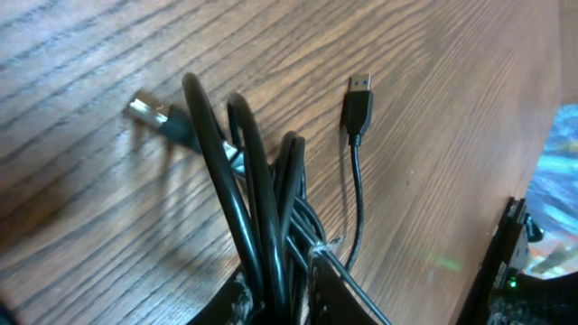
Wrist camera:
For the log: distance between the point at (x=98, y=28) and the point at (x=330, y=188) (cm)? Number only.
14.5
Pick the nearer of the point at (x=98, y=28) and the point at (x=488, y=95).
point at (x=98, y=28)
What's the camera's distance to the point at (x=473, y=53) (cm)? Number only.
32.9
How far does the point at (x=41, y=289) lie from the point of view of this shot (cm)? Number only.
10.1
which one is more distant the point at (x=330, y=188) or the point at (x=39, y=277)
point at (x=330, y=188)
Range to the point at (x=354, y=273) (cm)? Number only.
21.5
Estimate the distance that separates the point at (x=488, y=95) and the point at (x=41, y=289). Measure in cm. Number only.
44.9
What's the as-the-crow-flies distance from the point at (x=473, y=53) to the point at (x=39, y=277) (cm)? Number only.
40.8
